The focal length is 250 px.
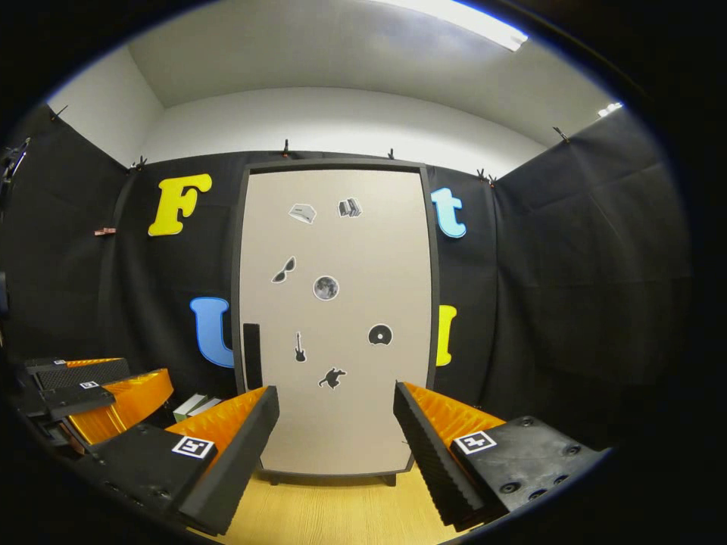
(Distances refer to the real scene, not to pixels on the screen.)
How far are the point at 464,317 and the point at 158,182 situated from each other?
5.226 ft

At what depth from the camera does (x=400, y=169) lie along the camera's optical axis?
47.5cm

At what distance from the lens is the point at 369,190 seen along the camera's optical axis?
46.0cm

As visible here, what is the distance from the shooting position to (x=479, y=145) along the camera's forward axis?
1.35m

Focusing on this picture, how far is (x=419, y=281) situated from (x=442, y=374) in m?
0.93

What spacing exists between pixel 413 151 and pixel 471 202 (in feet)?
1.51

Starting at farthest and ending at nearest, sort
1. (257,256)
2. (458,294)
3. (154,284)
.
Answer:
(458,294)
(154,284)
(257,256)

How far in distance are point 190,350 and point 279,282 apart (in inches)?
25.29

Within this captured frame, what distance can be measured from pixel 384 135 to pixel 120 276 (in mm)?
1551

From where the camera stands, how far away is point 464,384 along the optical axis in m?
0.97

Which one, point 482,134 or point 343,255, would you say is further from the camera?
point 482,134

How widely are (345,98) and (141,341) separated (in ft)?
6.15

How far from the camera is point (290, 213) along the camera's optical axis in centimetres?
43.8

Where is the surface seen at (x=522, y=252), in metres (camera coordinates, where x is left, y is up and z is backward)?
(-0.634, 0.093, -0.816)

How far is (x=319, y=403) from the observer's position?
39.5 centimetres

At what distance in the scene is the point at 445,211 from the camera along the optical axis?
108.1 cm

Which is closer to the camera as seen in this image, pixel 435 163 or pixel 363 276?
pixel 363 276

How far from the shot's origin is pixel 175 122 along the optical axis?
794 mm

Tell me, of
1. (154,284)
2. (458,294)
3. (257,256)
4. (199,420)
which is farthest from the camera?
(458,294)

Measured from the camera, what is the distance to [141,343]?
0.63m

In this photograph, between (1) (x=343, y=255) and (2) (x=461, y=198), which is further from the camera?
(2) (x=461, y=198)

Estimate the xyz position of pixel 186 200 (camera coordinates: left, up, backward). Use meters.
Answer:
(0.716, 0.353, -0.769)

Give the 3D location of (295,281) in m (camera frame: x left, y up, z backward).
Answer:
(0.120, -0.019, -0.421)
